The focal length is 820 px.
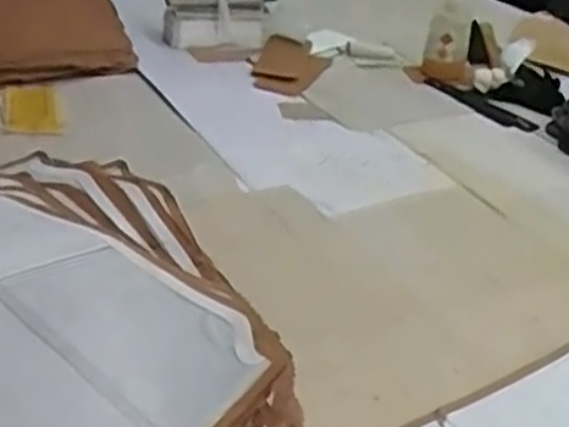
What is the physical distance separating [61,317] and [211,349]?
4.26 inches

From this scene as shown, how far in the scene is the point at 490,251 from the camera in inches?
32.73

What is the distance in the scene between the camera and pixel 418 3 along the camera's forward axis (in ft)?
4.949

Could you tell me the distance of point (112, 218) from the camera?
2.479 feet

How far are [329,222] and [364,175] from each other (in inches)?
4.73

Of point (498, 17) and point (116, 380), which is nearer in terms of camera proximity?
point (116, 380)

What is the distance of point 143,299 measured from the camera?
0.622 metres

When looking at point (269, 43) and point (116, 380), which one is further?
point (269, 43)

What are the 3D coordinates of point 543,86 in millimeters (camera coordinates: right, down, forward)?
(392, -191, 1272)

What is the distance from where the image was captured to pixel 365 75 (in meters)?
1.333

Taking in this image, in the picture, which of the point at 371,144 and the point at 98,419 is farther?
the point at 371,144

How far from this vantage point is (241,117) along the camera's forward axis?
113.0 centimetres

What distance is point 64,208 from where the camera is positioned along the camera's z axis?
2.437 feet

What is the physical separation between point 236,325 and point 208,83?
68.5 cm

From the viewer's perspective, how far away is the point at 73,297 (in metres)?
0.598

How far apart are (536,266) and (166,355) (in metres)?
0.422

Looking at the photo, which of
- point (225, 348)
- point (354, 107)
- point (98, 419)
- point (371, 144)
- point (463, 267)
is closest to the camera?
point (98, 419)

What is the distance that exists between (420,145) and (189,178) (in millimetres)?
313

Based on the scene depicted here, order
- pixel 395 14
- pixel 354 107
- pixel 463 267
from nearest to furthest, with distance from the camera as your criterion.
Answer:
pixel 463 267 < pixel 354 107 < pixel 395 14

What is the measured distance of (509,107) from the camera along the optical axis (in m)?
1.306

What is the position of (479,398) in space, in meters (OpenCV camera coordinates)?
(0.156, 0.148, 0.651)

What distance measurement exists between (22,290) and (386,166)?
1.766 ft

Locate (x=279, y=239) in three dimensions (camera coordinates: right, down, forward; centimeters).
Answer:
(-0.6, 3.0, 92.6)
